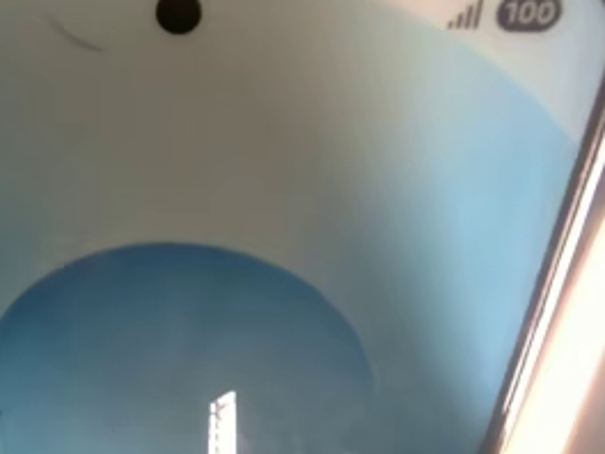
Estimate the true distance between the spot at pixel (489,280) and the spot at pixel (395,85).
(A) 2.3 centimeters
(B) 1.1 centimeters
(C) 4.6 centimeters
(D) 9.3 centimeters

A

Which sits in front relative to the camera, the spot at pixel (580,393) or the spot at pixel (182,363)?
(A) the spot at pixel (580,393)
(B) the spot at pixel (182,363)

B

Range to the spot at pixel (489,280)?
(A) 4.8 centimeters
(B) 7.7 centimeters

B

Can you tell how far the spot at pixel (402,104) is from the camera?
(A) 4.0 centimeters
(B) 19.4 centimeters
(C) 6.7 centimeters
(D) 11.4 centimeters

C

